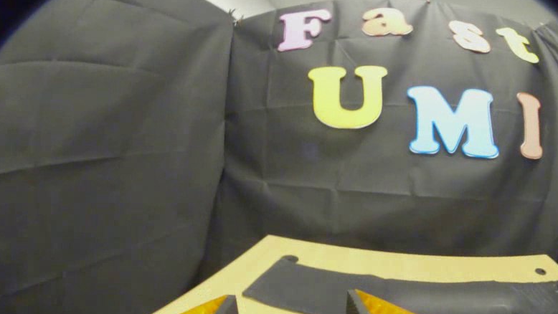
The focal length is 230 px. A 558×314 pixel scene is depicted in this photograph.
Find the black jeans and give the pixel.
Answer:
(464, 305)

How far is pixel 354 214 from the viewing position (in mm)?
913

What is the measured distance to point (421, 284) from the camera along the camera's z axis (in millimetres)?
404

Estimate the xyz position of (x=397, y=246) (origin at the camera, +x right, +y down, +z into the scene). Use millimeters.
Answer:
(488, 400, 782)

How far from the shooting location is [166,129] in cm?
103.7

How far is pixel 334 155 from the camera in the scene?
3.285ft

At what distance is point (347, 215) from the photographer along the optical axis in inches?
36.66

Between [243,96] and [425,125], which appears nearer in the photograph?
[425,125]

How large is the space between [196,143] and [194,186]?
0.27 meters

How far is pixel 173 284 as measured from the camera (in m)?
0.95

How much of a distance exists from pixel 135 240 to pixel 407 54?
1.54 m

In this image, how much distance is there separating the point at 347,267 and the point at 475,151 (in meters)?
0.70

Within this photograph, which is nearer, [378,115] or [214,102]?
[378,115]

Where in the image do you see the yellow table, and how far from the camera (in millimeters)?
[406,262], 558 millimeters

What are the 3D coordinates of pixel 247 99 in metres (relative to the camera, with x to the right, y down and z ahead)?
(-0.188, -0.390, 1.312)

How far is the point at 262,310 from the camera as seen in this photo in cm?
39.0

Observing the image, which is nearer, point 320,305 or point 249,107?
point 320,305

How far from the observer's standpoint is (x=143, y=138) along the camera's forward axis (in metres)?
0.92

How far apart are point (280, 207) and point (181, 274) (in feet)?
2.30
